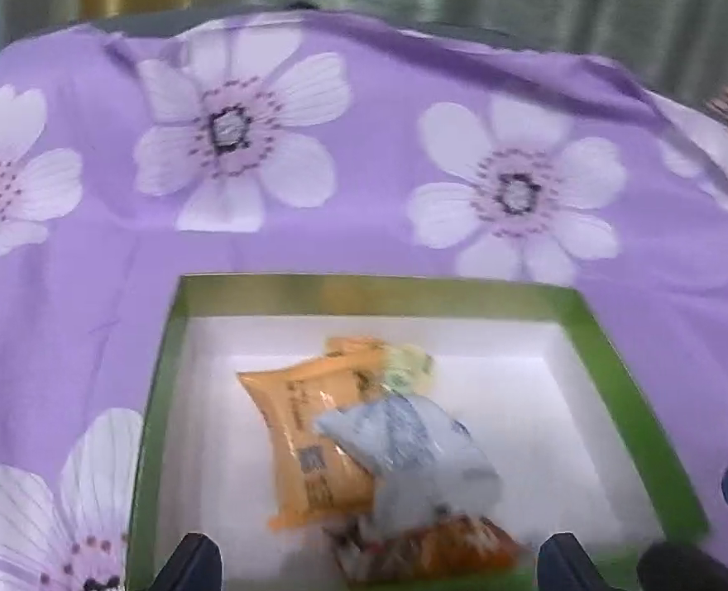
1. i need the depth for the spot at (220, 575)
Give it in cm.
9.5
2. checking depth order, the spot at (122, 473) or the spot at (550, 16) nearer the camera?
spot at (122, 473)
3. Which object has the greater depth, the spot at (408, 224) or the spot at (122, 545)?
spot at (408, 224)
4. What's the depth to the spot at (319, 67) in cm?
46.4
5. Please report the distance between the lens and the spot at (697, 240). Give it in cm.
47.9
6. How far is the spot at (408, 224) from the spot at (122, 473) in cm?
34.9
